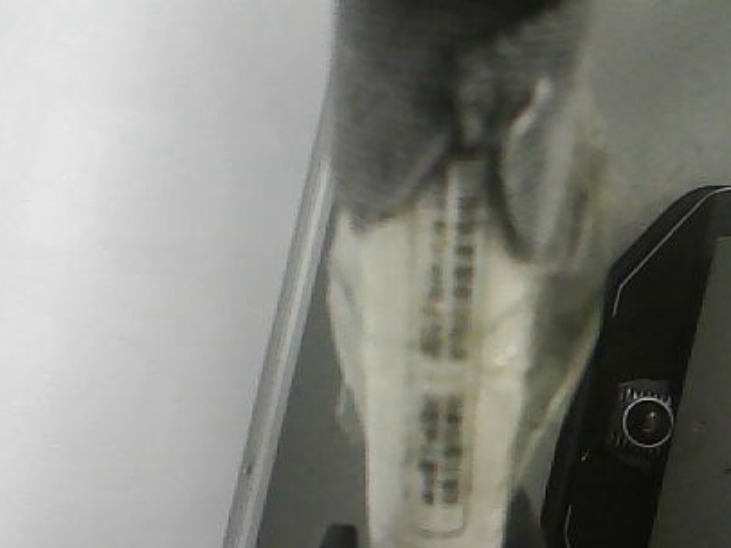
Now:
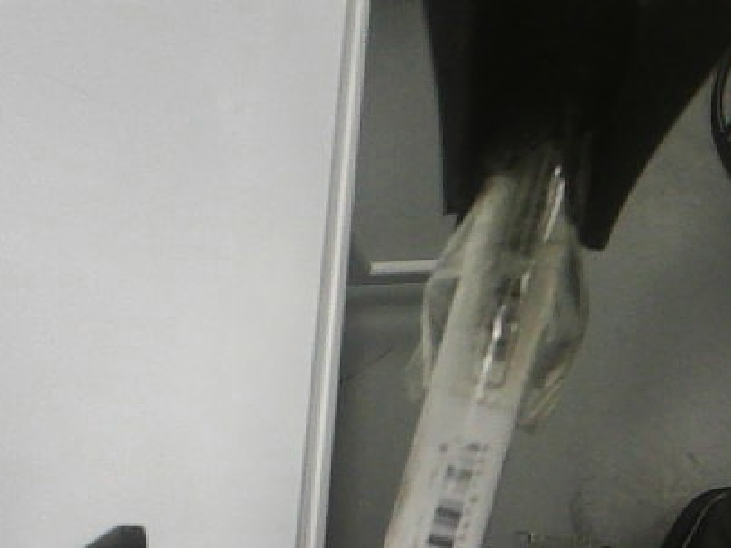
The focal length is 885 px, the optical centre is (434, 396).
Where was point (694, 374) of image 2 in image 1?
[725, 58]
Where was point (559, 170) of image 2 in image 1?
moved
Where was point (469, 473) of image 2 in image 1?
moved
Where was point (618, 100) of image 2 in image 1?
moved
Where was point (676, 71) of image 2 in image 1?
moved
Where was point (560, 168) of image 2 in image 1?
moved
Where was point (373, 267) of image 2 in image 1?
out of view
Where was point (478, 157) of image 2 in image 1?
moved
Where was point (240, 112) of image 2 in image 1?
out of view
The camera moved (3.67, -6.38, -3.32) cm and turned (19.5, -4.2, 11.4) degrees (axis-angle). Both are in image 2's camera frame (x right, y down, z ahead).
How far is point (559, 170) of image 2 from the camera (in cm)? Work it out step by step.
Match in image 1: it moved, so can't triangulate
Depth ≈ 14.6 cm
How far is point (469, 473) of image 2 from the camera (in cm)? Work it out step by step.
Match in image 1: it moved, so can't triangulate
Depth ≈ 13.9 cm
